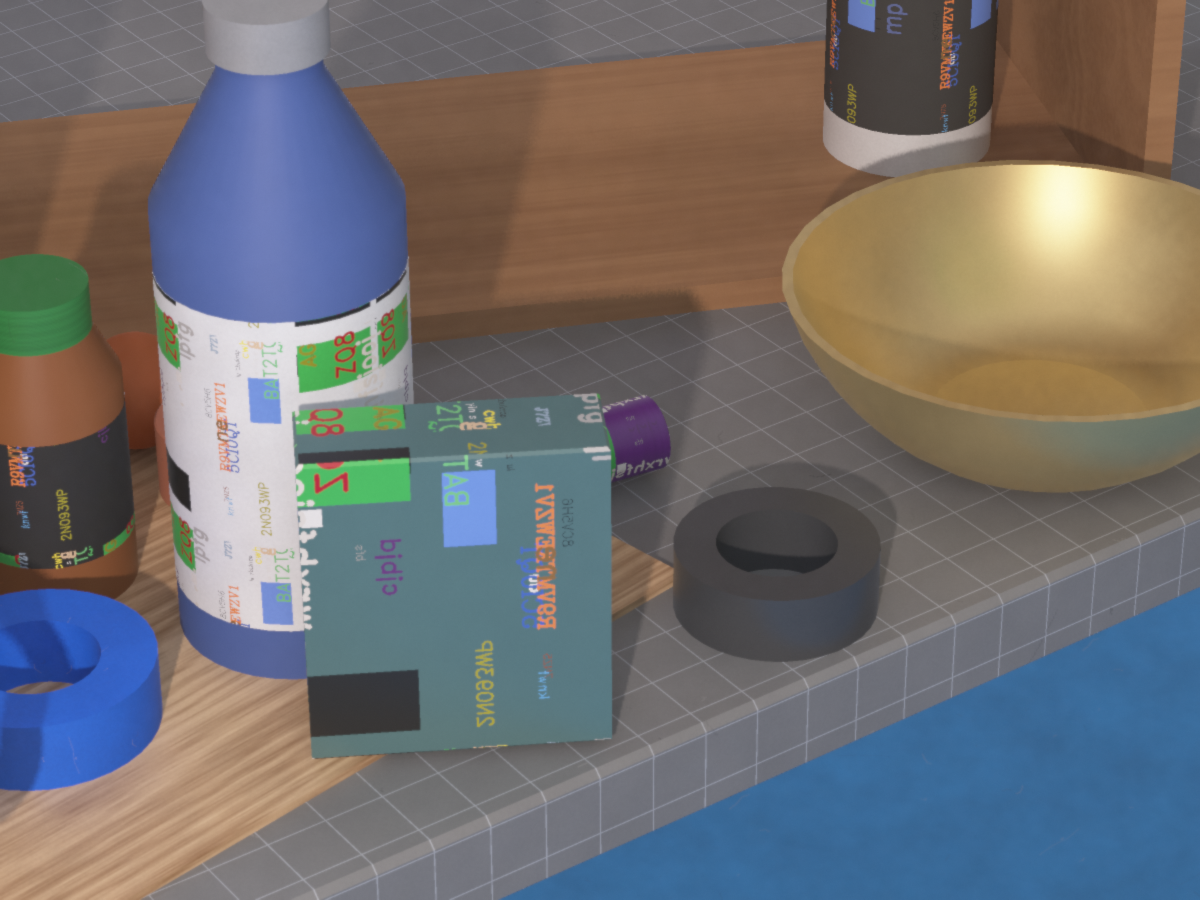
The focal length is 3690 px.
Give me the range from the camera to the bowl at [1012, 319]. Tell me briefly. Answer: It's roughly 108.2 centimeters from the lens.
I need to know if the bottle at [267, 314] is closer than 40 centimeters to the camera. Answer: no
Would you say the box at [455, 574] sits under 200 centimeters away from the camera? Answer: yes
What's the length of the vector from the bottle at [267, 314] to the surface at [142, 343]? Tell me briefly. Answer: About 14.5 centimeters apart.
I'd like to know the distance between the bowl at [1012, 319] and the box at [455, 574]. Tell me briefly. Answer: 25.9 centimeters or so.
